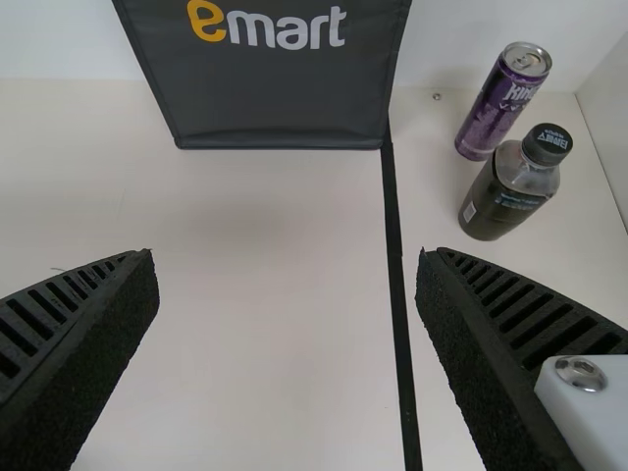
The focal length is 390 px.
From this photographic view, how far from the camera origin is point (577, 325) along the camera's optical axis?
0.248 feet

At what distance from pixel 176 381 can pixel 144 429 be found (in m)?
0.053

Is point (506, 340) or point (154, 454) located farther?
point (154, 454)

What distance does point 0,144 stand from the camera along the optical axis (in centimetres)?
54.4

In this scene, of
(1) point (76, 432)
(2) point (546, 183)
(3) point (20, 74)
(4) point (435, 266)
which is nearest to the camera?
(1) point (76, 432)

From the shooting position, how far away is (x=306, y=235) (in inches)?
19.27

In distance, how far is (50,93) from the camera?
0.587 meters

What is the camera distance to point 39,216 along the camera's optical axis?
494mm

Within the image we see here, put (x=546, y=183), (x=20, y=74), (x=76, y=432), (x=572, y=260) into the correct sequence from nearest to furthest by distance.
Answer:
1. (x=76, y=432)
2. (x=546, y=183)
3. (x=572, y=260)
4. (x=20, y=74)

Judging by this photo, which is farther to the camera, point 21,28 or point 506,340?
point 21,28

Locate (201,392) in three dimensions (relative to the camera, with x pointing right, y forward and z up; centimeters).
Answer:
(-12.0, 40.6, -16.6)

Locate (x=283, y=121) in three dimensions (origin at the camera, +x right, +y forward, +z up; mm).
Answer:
(-41, 496, 146)

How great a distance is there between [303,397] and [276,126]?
0.333 m

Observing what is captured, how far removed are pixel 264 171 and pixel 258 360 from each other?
250 millimetres

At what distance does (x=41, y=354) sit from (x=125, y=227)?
1.512 feet

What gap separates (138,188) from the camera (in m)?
0.515

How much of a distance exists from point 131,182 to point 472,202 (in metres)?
0.440

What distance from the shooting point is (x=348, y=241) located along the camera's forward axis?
0.487 metres

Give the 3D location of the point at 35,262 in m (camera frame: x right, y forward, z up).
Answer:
(-0.341, 0.467, -0.034)

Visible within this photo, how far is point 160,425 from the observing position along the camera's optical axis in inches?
15.40

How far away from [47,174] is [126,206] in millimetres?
129

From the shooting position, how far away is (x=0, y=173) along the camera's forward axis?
1.713ft
